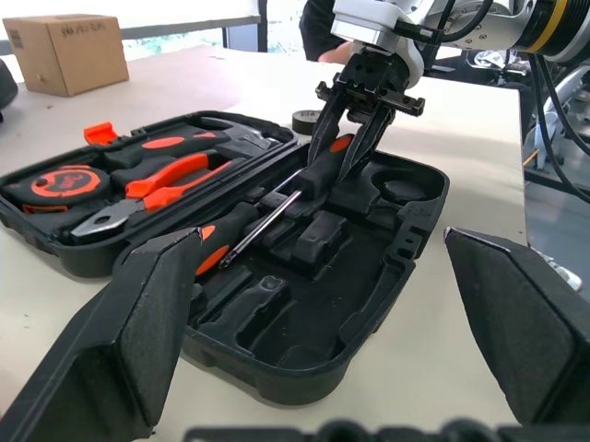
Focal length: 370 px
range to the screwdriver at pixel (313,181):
27.0 cm
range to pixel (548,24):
29.7 cm
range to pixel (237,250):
21.8 cm
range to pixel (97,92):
56.4 cm
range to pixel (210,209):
24.5 cm
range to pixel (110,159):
29.5 cm
